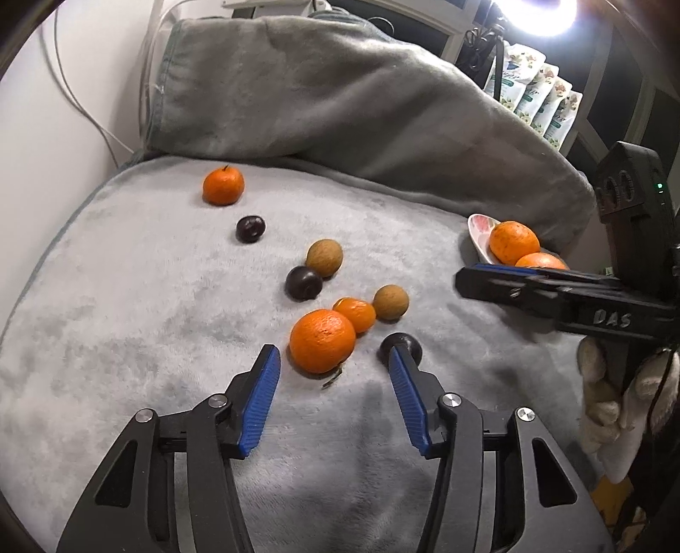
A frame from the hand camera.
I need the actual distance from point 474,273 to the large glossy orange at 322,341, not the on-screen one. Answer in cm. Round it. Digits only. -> 9
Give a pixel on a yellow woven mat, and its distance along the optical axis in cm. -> no yellow woven mat visible
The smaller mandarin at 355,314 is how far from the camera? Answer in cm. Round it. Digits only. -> 16
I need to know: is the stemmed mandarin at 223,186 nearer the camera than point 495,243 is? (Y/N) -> Y
